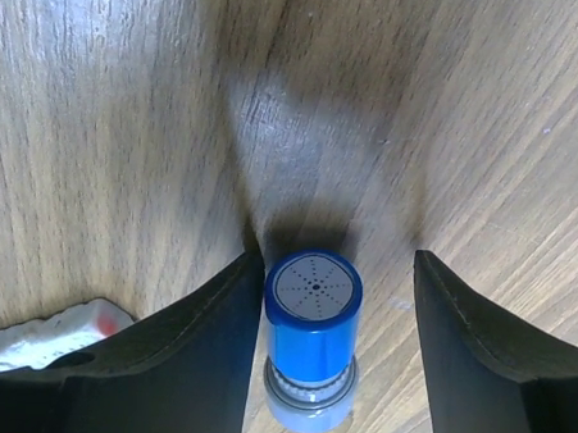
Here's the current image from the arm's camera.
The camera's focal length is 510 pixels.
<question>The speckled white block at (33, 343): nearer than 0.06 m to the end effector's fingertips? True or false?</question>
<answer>False.</answer>
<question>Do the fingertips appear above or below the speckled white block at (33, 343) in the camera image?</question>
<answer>Above.</answer>
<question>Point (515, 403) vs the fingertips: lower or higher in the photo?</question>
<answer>Lower.</answer>
